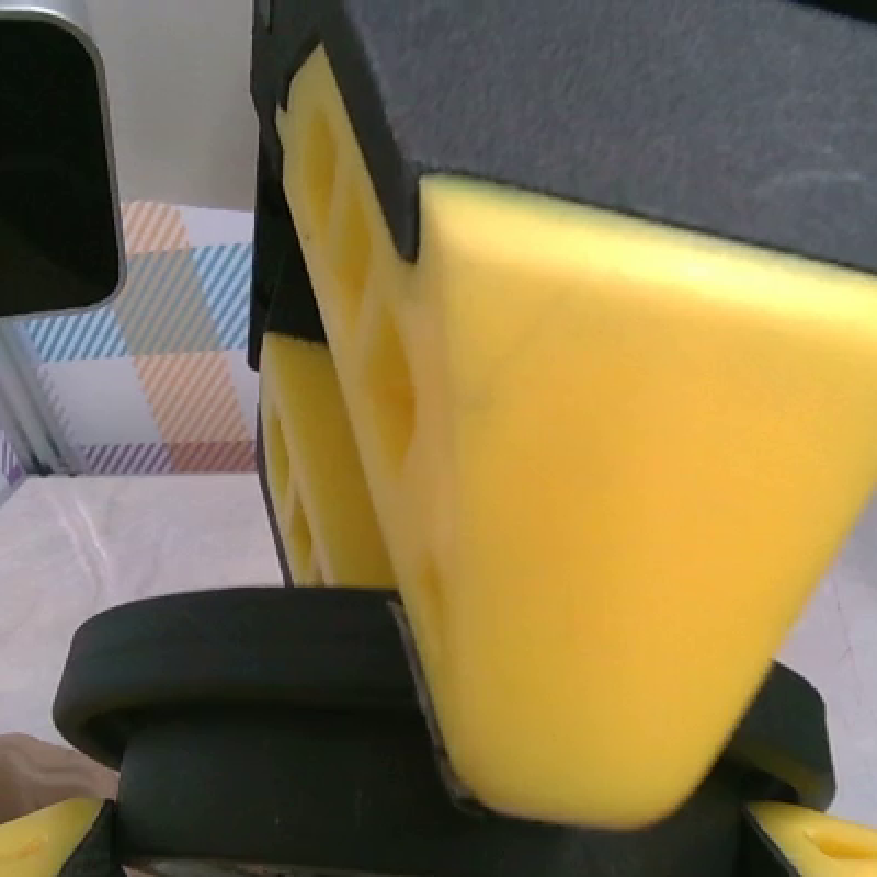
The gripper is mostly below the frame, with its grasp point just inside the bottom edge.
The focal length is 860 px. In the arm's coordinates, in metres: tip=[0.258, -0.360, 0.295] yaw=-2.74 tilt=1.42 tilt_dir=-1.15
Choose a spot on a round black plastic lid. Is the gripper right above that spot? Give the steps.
Round black plastic lid: at (281, 724)
Going straight down, the gripper lands at: (429, 854)
Gap right in the picture ≈ -0.007 m
Gap up in the picture ≈ -0.007 m, after correcting for the viewing angle (in raw pixels, the point is above the landing spot)
Picture right, in the arm's axes = (cos(yaw), sin(yaw)) = (cos(-2.74), sin(-2.74)) = (-0.920, -0.391)
Picture up, in the arm's axes = (-sin(yaw), cos(yaw)) = (0.391, -0.920)
Move = gap right · picture right + gap up · picture up = -0.007 · (-0.920, -0.391) + (-0.007) · (0.391, -0.920) = (0.004, 0.009) m
New position = tip + move = (0.258, -0.360) + (0.004, 0.009) = (0.262, -0.351) m
Length of the move = √(0.004² + 0.009²) = 0.010 m
Lined up (within 0.02 m)? 0.010 < 0.02, so yes
